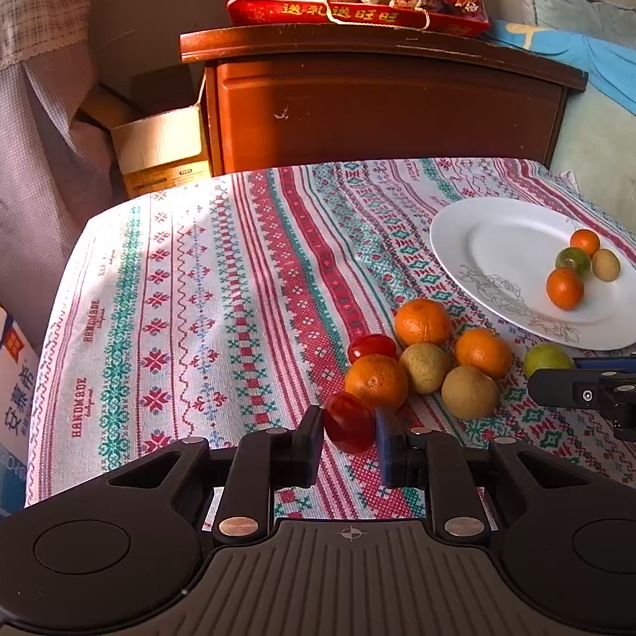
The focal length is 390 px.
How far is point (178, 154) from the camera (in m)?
0.434
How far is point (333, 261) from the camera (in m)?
0.277
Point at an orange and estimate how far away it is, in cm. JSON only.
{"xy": [479, 348], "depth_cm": 19.7}
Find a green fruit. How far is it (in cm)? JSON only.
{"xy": [548, 355], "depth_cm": 18.4}
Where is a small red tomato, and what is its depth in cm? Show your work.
Pixel: (376, 343)
Edge pixels: (347, 350), (395, 344)
Span in pixels = sqrt((395 - 347)**2 + (350 - 344)**2) = 48 px
True span ~ 2.6 cm
Distance from the camera = focal length * true span / span in pixels = 390 * 2.6 / 48 = 21.1 cm
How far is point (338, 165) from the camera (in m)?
0.366
